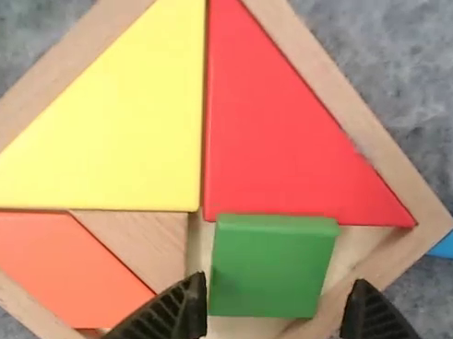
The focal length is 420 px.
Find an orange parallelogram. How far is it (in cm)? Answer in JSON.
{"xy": [50, 263], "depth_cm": 12.6}
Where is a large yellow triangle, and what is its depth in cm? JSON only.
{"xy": [115, 119], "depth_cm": 11.9}
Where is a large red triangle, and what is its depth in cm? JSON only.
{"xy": [282, 137], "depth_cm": 12.9}
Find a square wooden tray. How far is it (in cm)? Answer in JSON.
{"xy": [37, 92], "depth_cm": 11.5}
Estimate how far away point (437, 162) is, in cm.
15.0
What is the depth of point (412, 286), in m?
0.16
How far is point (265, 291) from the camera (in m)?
0.14
